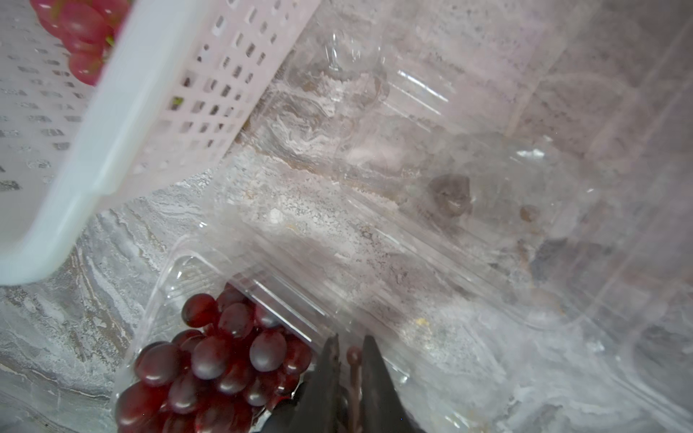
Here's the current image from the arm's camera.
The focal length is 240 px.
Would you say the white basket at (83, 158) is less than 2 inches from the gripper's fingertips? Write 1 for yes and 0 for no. 0
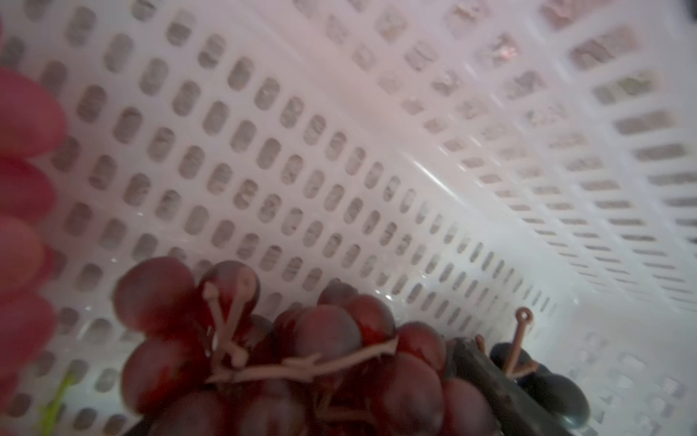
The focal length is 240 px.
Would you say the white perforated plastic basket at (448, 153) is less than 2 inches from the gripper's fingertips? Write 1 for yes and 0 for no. 0
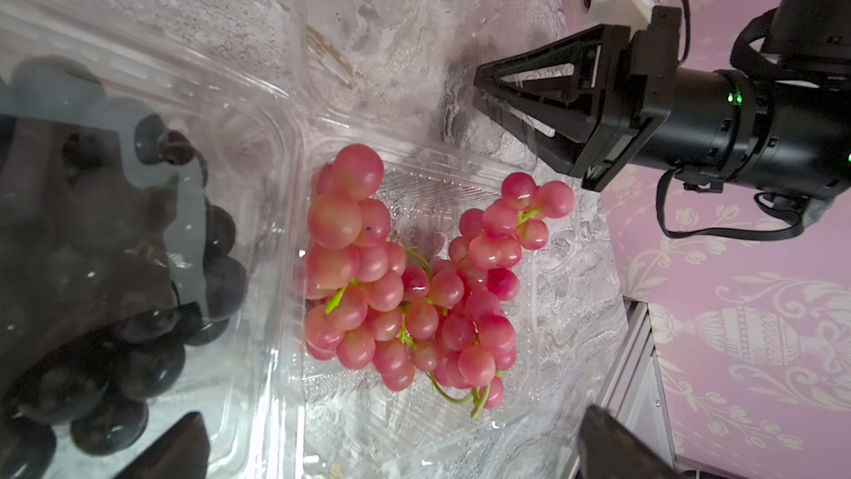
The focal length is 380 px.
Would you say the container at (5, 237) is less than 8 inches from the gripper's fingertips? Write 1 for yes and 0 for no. 1
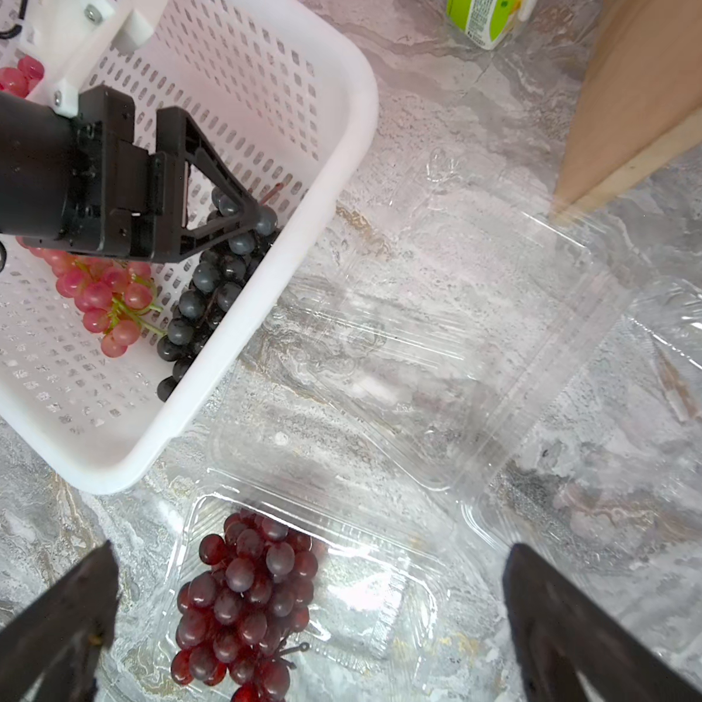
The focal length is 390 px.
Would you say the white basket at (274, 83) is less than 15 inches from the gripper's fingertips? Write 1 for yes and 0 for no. 1
